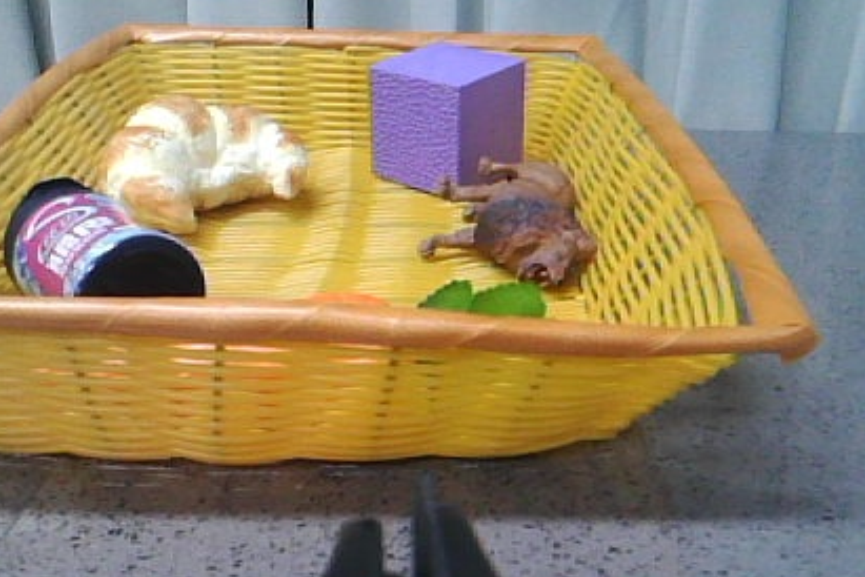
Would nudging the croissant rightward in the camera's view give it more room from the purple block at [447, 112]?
no
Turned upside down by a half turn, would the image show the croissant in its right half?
yes
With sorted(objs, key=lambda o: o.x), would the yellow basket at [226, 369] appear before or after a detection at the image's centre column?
before
